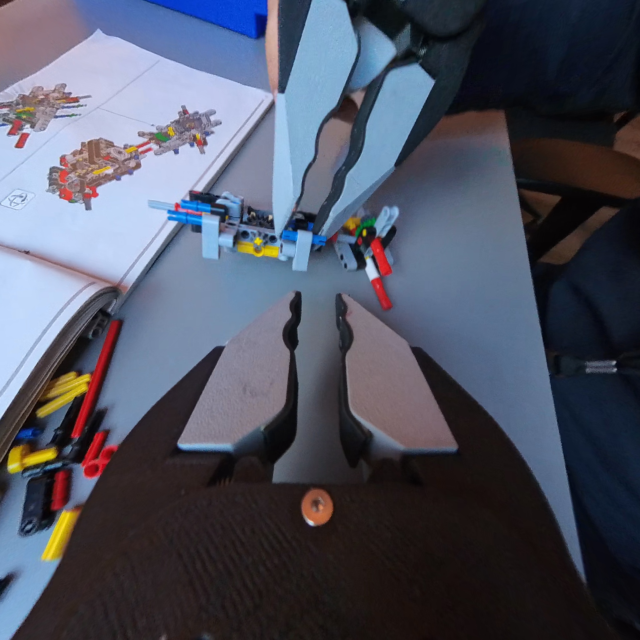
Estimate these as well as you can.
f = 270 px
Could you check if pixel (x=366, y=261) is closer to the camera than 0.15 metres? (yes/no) no
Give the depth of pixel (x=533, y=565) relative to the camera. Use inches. 1.8 inches
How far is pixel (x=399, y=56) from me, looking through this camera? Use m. 0.135 metres
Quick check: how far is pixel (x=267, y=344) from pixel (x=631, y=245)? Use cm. 28.6 centimetres
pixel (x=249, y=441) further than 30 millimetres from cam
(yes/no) yes
